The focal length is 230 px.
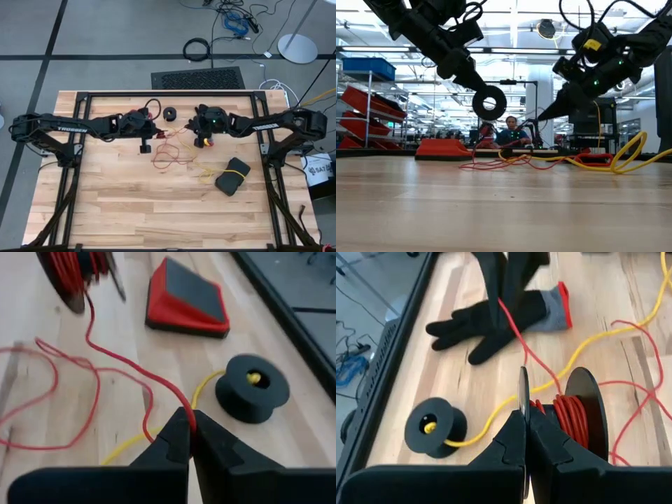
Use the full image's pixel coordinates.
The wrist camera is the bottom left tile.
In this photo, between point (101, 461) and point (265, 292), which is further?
point (265, 292)

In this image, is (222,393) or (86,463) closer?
(86,463)

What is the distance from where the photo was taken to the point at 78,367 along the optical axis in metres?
0.239

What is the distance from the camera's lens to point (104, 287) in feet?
1.092

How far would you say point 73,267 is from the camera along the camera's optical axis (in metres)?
0.132

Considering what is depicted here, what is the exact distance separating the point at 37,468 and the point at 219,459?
0.167 m

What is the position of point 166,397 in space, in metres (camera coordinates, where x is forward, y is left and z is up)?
(0.235, 0.002, -0.020)

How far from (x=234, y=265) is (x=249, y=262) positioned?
0.033m

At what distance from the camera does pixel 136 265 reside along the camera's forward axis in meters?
0.388

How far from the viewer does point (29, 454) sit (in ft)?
0.588

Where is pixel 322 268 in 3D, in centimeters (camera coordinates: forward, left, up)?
(252.6, -173.9, 123.3)

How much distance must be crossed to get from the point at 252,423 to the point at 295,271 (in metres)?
2.714

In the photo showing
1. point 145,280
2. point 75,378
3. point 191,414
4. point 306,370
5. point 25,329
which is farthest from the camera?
point 145,280

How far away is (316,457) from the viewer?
223 mm

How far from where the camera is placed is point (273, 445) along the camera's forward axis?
0.222m

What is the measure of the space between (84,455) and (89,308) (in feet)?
0.642

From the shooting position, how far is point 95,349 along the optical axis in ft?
0.843

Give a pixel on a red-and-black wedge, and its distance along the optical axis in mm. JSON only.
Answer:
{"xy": [187, 300], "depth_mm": 280}
